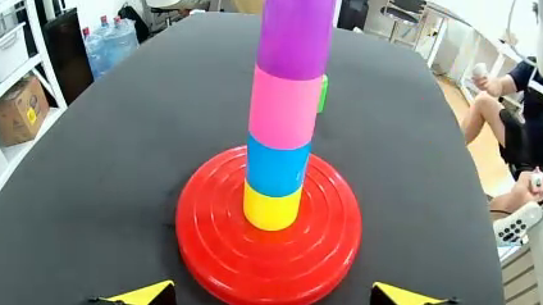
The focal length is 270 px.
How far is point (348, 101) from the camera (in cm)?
40.6
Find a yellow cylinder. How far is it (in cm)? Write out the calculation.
Location: (267, 213)
Opposite edges: (244, 205), (297, 210)
Size in the image = √((297 - 244)² + (210 - 205)²) = 53 px
Real size ≈ 4.3 cm
Depth = focal length × real size / size in the image = 270 × 4.3 / 53 = 21.9 cm
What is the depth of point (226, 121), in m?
0.347
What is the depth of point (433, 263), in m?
0.239
